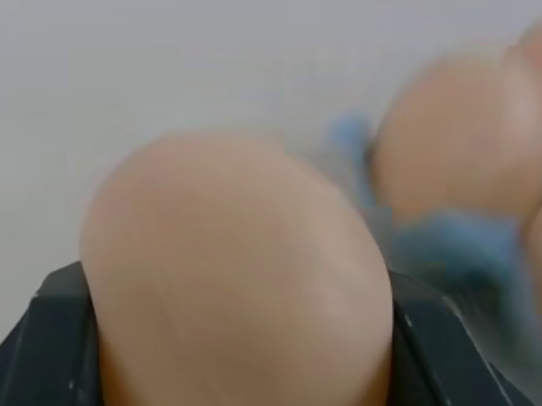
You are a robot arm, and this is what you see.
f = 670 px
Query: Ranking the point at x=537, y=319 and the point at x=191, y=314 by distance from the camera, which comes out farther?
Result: the point at x=537, y=319
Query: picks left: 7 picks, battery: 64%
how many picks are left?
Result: 7 picks
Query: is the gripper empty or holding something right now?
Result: It's holding something between its jaws.
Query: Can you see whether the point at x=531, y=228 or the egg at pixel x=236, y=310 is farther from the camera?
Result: the point at x=531, y=228
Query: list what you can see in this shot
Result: Some tan eggs, a blurry blue item, dark gripper jaws and a pale surface.
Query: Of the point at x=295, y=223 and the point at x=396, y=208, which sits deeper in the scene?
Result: the point at x=396, y=208
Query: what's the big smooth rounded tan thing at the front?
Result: an egg
